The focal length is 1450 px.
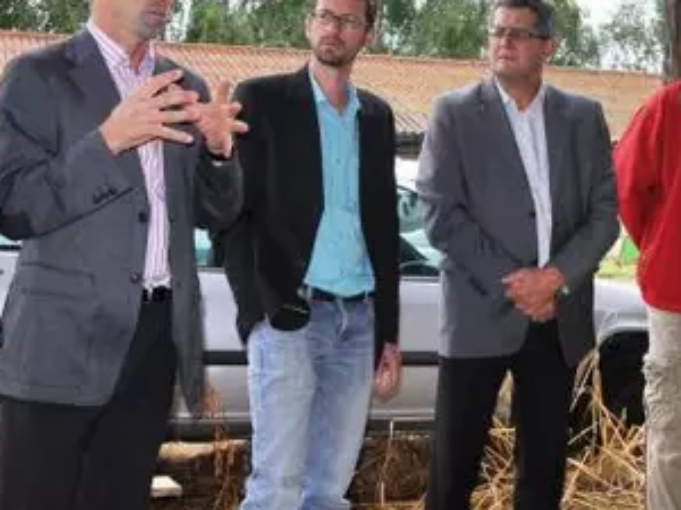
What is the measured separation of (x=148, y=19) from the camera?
3.43 m

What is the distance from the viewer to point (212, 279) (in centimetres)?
663

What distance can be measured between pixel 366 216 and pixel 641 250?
1044 millimetres

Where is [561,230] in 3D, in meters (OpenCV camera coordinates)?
(0.71, -0.08, 4.63)

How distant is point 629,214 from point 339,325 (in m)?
1.24

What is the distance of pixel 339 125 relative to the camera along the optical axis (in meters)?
4.28

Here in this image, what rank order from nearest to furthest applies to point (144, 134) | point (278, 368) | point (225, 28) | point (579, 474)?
1. point (144, 134)
2. point (278, 368)
3. point (579, 474)
4. point (225, 28)

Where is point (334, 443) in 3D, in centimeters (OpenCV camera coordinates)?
(-1, 53, 417)

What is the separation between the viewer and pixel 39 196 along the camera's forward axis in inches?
127

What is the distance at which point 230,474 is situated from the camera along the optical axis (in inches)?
276

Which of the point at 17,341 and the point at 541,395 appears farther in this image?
the point at 541,395

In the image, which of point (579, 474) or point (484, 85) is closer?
point (484, 85)

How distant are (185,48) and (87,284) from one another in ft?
87.3

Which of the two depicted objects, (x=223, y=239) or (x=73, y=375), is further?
(x=223, y=239)

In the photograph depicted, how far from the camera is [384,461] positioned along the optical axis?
7.13 meters

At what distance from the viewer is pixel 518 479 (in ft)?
15.5

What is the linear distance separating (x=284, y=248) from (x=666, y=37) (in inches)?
86.9

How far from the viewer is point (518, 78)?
4.62 meters

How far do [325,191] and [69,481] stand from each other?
48.3 inches

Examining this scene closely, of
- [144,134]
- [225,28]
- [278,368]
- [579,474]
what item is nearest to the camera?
[144,134]

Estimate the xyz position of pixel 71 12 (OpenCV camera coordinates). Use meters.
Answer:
(-7.40, -6.75, 41.46)

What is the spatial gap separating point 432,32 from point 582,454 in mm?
39513

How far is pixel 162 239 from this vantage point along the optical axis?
350cm
